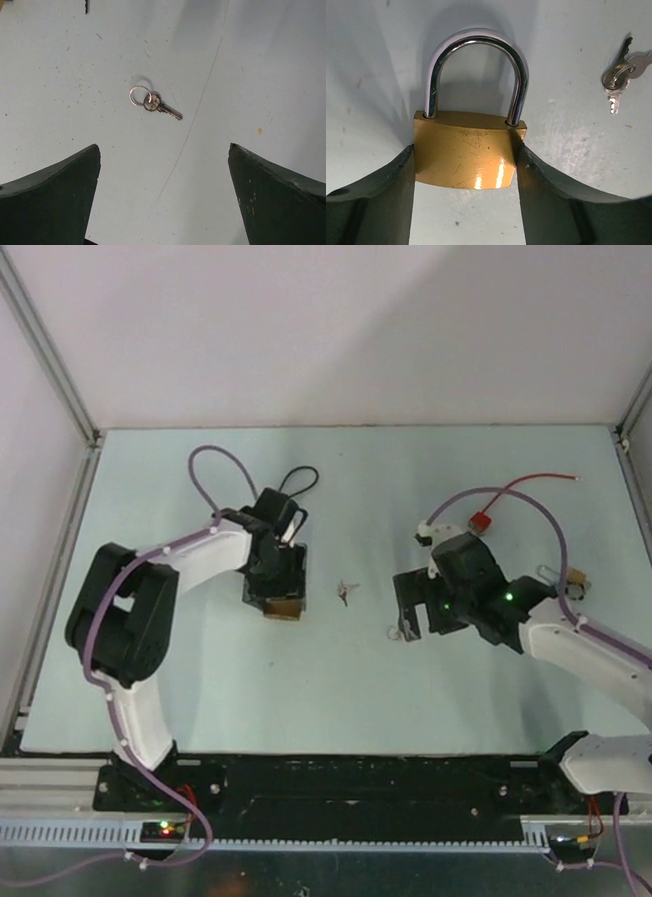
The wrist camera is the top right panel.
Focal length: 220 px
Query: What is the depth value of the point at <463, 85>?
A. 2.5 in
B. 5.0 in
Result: B.
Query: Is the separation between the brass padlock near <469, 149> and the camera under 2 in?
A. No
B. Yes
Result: A.
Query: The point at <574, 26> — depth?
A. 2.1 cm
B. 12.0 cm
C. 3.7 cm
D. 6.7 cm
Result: B.
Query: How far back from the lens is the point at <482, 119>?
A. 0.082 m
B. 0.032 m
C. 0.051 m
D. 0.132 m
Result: D.
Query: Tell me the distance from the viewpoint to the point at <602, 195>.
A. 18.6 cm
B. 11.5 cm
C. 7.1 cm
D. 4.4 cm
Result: C.
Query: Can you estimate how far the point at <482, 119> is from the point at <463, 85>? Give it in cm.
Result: 2.3 cm
